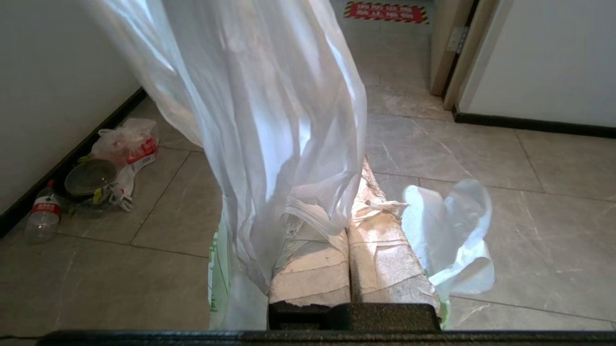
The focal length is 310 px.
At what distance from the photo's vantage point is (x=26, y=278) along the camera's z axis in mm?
774

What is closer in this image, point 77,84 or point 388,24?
point 77,84

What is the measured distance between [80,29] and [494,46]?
54.90 inches

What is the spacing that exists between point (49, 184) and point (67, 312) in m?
0.423

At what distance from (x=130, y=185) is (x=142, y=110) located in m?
0.489

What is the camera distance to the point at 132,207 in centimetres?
93.6

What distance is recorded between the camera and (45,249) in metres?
0.831

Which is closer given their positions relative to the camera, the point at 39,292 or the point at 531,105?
the point at 39,292

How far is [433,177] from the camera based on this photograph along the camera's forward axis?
41.23 inches

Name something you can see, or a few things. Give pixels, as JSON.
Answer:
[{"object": "trash bag", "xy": [269, 119]}]

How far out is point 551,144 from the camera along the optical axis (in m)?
1.180

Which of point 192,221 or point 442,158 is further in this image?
point 442,158

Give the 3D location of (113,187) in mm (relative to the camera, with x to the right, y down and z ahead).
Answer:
(-556, 38, 888)

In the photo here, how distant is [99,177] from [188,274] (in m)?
0.422

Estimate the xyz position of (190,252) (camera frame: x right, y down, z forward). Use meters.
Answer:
(-0.315, 0.208, 0.832)

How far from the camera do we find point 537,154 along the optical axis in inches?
44.77

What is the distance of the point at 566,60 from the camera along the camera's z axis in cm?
105.4

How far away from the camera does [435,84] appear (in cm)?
139.2
